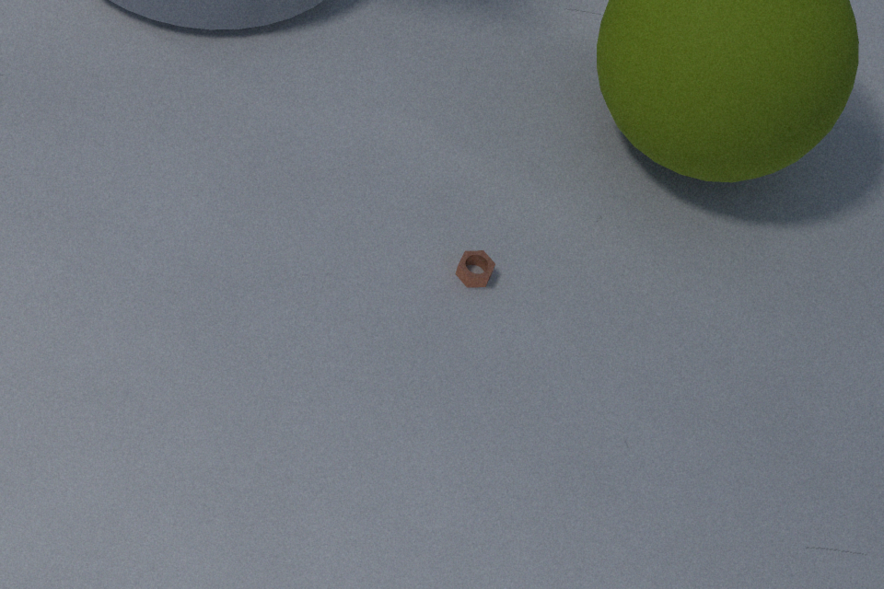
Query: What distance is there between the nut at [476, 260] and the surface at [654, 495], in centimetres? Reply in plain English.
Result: About 8.5cm apart.
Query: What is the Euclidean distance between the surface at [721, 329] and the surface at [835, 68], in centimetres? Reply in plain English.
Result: Close to 8.1cm.
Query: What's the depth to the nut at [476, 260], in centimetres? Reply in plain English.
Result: Its depth is about 40.1cm.
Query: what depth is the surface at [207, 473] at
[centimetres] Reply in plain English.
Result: It's about 35.2cm away.
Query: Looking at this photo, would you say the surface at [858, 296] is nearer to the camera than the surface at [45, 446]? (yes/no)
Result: No
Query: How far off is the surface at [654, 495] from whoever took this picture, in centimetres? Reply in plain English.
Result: Roughly 37.0cm from the viewpoint.
